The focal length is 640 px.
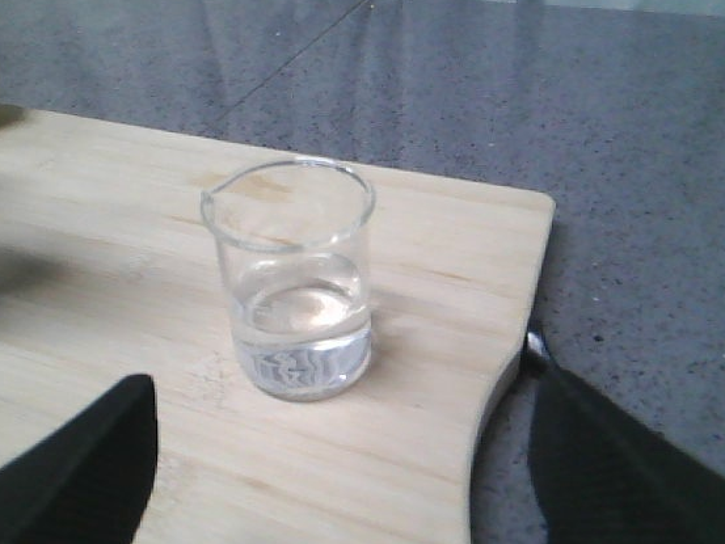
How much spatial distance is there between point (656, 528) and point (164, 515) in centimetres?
13.1

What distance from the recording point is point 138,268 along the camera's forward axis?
0.834ft

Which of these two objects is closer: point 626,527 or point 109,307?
point 626,527

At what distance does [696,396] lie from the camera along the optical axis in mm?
220

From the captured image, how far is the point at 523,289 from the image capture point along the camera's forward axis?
0.783 ft

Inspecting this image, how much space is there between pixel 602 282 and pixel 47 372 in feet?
0.691

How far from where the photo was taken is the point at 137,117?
40.6 centimetres

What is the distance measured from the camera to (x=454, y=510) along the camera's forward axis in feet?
0.558

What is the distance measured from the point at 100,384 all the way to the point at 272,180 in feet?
0.282

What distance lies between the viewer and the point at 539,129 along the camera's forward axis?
0.378m

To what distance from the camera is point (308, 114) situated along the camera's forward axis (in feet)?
1.323

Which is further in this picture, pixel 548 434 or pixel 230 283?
pixel 230 283

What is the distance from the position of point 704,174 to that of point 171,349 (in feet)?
0.908

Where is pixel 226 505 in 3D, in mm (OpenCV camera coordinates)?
(-36, 61, 172)

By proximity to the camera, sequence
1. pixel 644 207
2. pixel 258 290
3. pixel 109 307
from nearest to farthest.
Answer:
pixel 258 290, pixel 109 307, pixel 644 207

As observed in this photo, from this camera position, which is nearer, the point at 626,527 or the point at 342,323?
the point at 626,527

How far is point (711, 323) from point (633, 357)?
0.038 meters

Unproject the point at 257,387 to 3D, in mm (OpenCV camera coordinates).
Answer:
(-33, 36, 204)

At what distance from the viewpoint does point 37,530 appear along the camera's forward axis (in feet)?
0.248

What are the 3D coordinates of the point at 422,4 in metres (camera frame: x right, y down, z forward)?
(0.055, -0.244, 0.579)

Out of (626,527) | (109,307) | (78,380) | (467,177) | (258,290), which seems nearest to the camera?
(626,527)

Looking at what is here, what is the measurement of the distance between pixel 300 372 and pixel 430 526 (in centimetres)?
5.7

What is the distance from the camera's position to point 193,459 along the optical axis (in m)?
0.184
